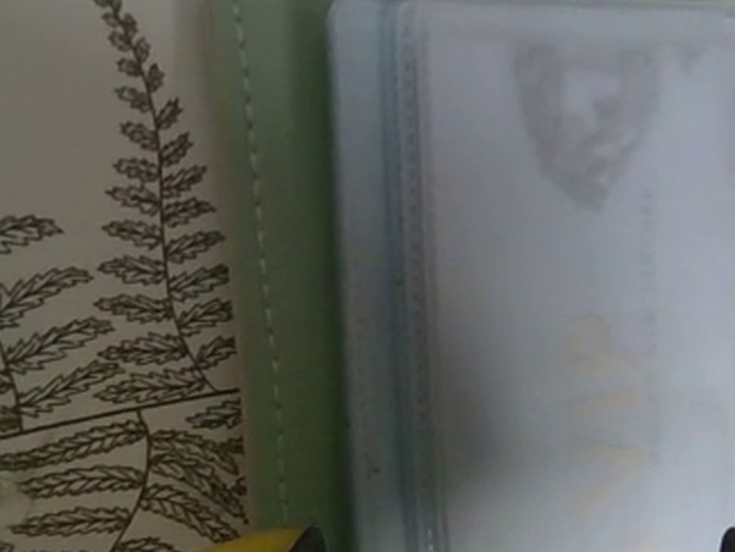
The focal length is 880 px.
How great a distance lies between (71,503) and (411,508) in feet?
0.13

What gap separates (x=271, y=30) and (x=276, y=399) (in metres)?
0.04

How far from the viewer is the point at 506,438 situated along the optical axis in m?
0.11

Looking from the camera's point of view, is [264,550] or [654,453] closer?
[264,550]

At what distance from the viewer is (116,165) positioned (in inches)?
4.08

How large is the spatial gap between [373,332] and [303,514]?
0.03 meters

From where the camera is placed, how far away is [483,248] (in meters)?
0.11

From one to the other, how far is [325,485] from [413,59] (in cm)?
5.3

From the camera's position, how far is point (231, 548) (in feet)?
0.29

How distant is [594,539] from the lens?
4.61 inches

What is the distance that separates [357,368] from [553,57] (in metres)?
0.05

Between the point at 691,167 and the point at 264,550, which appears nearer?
the point at 264,550

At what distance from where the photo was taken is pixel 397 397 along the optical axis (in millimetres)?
107

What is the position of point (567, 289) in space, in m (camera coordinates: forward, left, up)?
(0.112, -0.026, -0.002)

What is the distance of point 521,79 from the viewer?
107 millimetres

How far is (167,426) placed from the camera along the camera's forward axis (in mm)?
108

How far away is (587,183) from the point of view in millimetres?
112

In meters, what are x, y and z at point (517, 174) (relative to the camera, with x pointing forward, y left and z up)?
(0.108, -0.019, 0.013)

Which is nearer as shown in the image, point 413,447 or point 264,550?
point 264,550

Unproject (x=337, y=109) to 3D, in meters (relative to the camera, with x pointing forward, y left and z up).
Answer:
(0.101, 0.003, 0.019)

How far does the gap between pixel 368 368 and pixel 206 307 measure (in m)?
0.02
